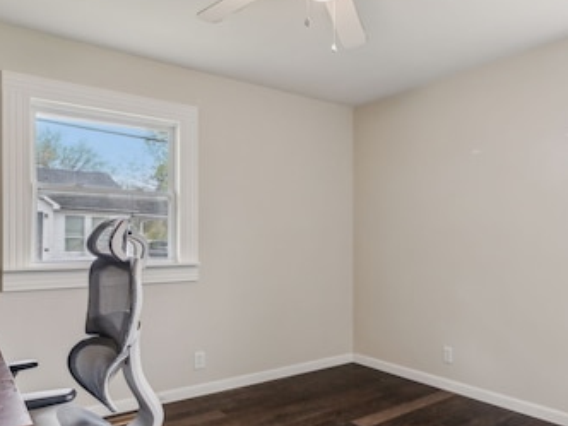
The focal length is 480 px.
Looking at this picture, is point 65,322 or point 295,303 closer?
point 65,322

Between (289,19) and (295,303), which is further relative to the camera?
(295,303)

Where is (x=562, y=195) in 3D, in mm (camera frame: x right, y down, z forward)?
(1756, -116, 2817)

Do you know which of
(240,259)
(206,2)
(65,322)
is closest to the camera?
(206,2)

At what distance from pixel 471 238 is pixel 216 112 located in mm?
2167

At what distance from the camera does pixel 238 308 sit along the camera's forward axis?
13.0 feet

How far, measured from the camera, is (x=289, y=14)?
2.86m

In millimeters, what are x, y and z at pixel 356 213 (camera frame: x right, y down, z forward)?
(712, 5, 4568)

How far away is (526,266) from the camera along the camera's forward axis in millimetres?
3008

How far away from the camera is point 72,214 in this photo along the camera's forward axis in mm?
3472

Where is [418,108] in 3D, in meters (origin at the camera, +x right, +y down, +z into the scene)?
(1.12, -0.85, 3.94)

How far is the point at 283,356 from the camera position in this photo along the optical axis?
13.6 feet

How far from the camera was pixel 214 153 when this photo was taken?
12.9ft

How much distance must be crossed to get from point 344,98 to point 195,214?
1674 millimetres

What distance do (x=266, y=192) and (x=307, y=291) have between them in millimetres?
949

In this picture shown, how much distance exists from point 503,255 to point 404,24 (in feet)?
5.38

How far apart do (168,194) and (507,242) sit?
2.47m

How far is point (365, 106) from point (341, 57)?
1158 millimetres

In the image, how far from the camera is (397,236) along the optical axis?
4079mm

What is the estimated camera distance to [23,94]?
130 inches

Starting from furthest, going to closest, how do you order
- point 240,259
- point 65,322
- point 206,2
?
point 240,259
point 65,322
point 206,2

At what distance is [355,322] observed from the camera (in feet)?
14.9

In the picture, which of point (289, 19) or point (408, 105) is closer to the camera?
point (289, 19)
